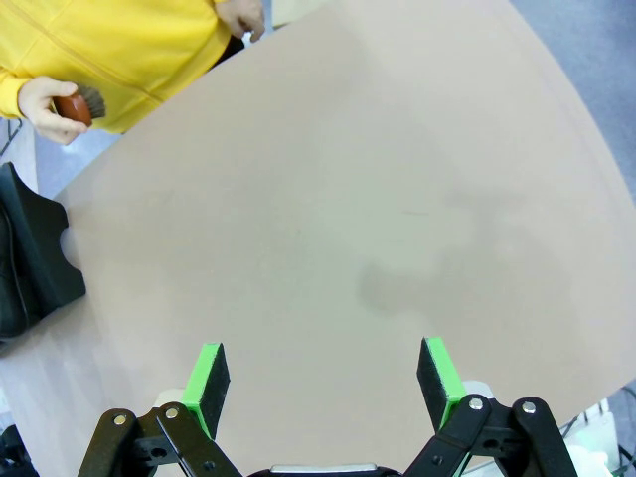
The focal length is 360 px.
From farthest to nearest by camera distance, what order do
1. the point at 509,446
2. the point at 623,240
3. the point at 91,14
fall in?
the point at 91,14 → the point at 623,240 → the point at 509,446

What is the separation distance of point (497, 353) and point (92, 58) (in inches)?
26.41

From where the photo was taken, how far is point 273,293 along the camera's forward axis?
0.403 m

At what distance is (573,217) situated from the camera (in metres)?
0.323

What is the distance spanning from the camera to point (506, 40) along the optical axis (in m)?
0.346

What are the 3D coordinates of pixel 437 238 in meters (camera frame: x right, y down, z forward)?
(0.125, -0.008, 0.362)

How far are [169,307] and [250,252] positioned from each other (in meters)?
0.139

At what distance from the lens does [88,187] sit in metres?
0.489

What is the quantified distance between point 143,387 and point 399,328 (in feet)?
1.190

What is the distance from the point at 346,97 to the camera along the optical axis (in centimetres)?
39.3

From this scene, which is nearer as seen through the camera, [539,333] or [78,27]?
[539,333]

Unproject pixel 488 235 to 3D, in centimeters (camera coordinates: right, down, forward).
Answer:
(17.8, -1.2, 34.8)

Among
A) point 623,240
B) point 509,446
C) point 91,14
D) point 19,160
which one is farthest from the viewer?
point 19,160

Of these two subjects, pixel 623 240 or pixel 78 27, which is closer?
pixel 623 240

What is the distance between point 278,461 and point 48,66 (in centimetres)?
64.5

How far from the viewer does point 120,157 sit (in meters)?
0.473

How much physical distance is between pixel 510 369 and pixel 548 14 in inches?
62.61

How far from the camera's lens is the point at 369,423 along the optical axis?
1.209 ft

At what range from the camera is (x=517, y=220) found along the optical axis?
13.40 inches

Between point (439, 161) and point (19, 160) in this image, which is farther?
point (19, 160)

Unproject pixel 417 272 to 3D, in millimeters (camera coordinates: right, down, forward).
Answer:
(104, 28, 365)

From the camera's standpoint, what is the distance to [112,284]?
0.465 m

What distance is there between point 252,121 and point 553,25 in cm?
150.9
